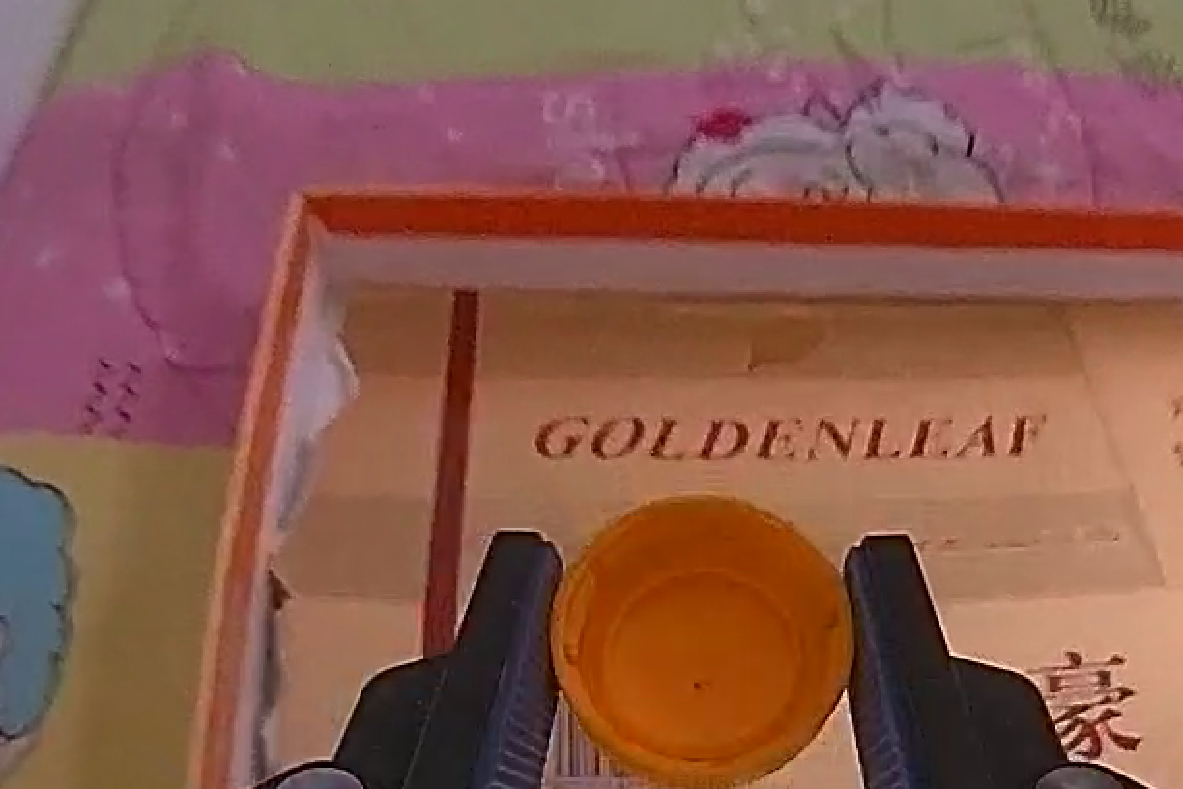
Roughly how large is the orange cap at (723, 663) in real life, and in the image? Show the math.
True size ~ 3.1 cm
Edges: (596, 536), (805, 745)
Apparent size = sqrt((805 - 596)**2 + (745 - 536)**2) = 296 px
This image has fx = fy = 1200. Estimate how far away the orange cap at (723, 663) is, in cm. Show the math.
Distance = focal length * true size / apparent size = 1200 * 3.1 / 296 = 12.6 cm
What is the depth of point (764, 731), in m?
0.12
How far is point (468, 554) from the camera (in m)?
0.23
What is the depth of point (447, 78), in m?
0.34
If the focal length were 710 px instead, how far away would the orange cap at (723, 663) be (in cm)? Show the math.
Distance = focal length * true size / apparent size = 710 * 3.1 / 296 = 7.4 cm
